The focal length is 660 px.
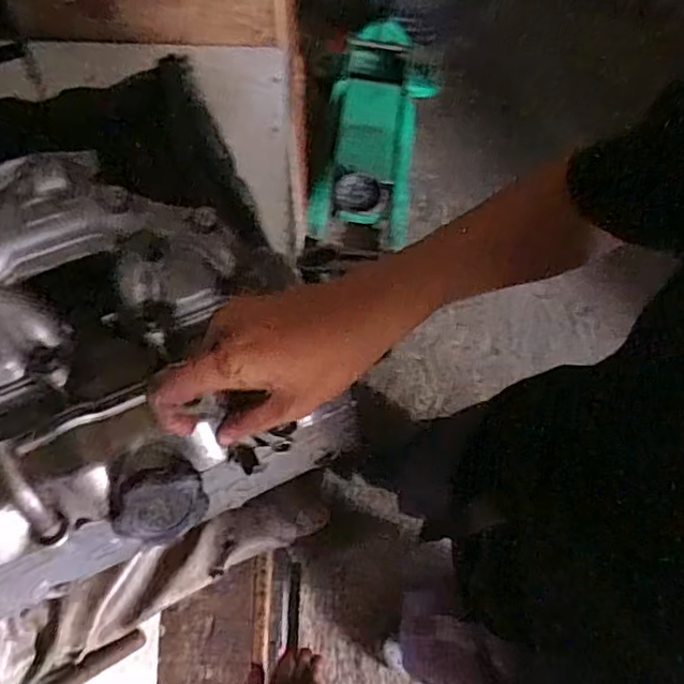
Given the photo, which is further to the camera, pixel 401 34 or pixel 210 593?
pixel 401 34

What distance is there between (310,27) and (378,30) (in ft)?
0.607

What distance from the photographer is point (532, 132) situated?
166.4 cm

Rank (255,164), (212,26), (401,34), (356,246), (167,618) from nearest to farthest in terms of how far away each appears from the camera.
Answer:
(167,618)
(212,26)
(255,164)
(356,246)
(401,34)

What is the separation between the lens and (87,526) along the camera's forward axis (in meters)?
0.444

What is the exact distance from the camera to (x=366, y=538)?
1364 mm

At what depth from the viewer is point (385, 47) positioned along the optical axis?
1719 millimetres

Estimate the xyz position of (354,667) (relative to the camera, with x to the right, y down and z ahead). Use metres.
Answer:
(0.024, 0.621, 1.265)

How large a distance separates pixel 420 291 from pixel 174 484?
0.206 meters

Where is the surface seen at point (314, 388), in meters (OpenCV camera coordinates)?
(-0.015, 0.026, 0.369)

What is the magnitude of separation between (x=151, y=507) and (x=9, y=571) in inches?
3.87

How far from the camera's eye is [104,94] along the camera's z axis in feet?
2.449

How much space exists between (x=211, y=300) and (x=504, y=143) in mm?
1372

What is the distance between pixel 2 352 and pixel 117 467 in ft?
0.364

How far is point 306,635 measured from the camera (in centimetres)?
126.8

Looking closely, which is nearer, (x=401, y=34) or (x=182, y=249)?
(x=182, y=249)

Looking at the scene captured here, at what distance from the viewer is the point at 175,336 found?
485mm

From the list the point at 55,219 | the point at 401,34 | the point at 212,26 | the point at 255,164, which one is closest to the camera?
the point at 55,219

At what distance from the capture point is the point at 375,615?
1.302m

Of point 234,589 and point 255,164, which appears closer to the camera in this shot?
point 234,589

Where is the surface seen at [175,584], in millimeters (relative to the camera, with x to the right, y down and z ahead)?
(-164, 240, 661)

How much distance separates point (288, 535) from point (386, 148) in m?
1.120

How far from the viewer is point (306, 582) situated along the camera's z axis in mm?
1308
